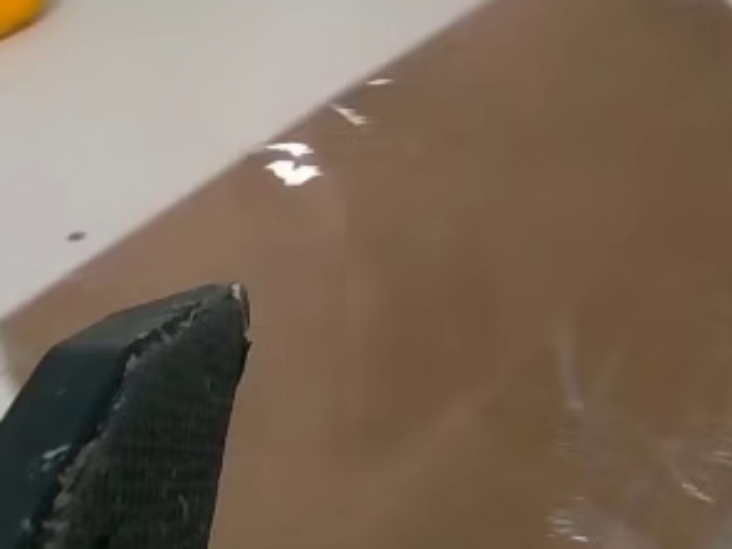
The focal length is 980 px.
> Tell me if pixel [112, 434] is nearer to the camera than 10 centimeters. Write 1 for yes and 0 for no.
1
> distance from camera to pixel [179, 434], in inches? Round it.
3 inches
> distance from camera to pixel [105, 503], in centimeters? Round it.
7 centimeters
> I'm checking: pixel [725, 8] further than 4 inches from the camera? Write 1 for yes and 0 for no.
1
